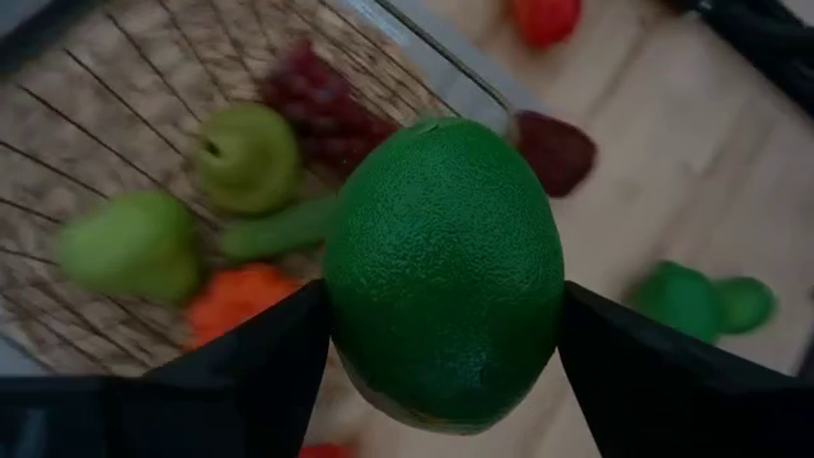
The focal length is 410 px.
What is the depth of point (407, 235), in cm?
8.9
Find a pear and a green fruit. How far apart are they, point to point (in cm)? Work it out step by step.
Pear: at (125, 248), depth ≈ 25.0 cm
Green fruit: at (445, 277), depth ≈ 8.7 cm
Gap in the image plane ≈ 18.2 cm
Depth gap = 25.0 - 8.7 = 16.3 cm
Straight-line distance = √(gap in the image plane² + depth gap²) = √(18.2² + 16.3²) = 24.4 cm
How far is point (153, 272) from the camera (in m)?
0.27
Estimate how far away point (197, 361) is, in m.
0.06
